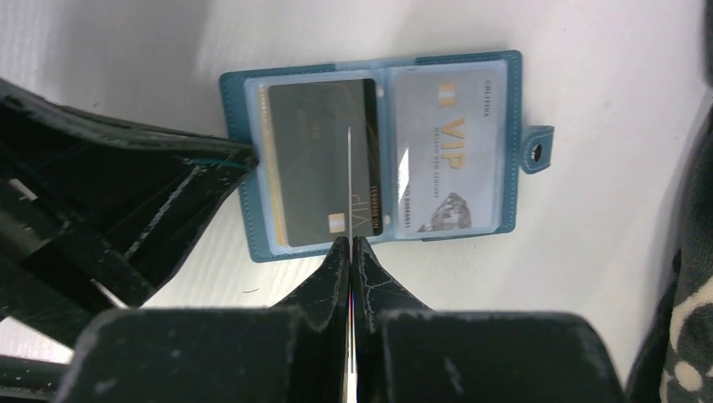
Depth estimate for the point at (234, 39), please.
0.176 m.

Depth estimate for the point at (675, 108), please.
0.232 m.

Depth estimate for the point at (159, 264), please.
0.146 m.

